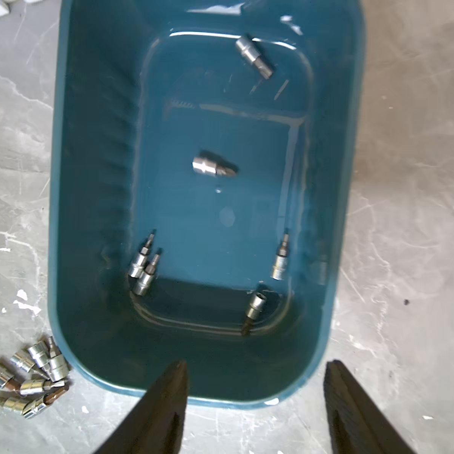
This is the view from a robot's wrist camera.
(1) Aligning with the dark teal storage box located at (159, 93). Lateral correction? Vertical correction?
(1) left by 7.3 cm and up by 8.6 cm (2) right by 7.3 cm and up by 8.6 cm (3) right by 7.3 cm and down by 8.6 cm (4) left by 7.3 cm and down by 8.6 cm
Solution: (1) left by 7.3 cm and up by 8.6 cm
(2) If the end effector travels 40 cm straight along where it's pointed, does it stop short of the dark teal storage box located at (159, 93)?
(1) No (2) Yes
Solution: (1) No
